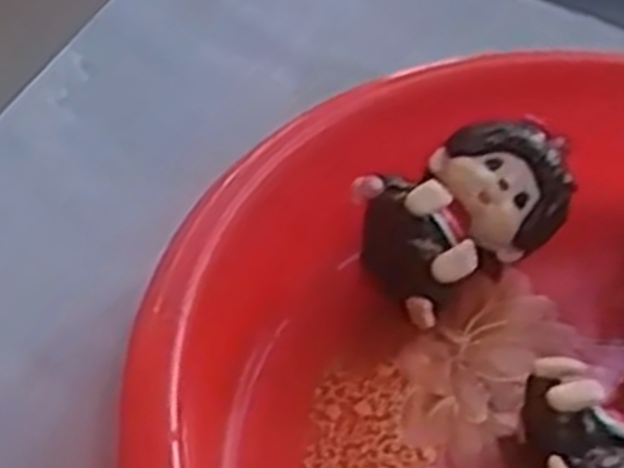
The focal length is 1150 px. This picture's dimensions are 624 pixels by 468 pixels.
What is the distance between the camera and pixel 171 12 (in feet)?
0.863

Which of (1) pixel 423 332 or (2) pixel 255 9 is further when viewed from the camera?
(2) pixel 255 9

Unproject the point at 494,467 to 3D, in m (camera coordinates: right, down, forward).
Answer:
(0.029, 0.037, 0.188)

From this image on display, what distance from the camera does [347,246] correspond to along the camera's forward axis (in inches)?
8.27

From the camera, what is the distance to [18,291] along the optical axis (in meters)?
0.198

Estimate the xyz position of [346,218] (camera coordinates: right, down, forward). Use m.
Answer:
(0.006, -0.003, 0.207)

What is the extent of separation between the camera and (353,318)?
0.206m

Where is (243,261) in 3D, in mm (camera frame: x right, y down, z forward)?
(-12, 5, 198)

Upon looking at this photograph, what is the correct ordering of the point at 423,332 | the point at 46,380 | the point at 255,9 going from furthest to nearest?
1. the point at 255,9
2. the point at 423,332
3. the point at 46,380

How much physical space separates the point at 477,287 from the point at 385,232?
23mm

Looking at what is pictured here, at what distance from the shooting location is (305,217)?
0.670 feet

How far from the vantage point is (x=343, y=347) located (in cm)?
20.1

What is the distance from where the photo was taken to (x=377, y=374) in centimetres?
19.7

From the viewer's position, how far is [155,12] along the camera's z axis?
0.262m

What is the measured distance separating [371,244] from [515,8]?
0.394ft

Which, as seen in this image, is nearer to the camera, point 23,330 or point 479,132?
point 23,330

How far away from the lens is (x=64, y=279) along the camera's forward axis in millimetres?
201

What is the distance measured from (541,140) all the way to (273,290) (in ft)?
0.201

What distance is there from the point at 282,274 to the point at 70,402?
0.153 ft

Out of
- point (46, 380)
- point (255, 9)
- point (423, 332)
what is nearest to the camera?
point (46, 380)

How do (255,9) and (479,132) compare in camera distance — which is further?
(255,9)

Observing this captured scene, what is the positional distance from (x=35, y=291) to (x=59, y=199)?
0.023 meters

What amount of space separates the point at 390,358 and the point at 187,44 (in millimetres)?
95
